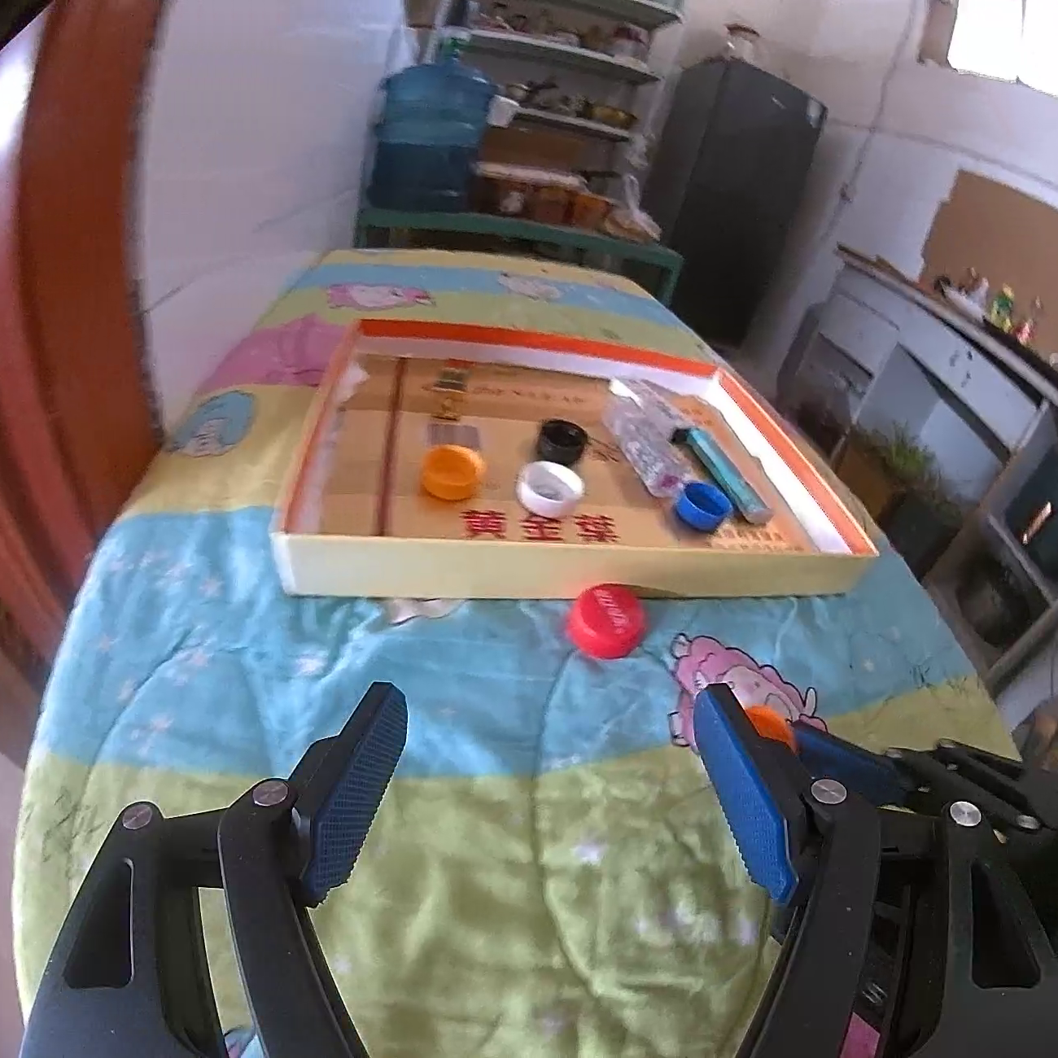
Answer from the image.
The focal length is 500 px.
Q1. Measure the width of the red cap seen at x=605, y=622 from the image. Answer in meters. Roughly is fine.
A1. 0.03 meters

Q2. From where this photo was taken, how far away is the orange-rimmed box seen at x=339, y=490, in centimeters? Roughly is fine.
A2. 23 centimeters

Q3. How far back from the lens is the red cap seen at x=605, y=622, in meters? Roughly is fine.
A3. 0.20 meters

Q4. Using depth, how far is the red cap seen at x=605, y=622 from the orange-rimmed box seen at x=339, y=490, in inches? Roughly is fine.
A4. 6 inches

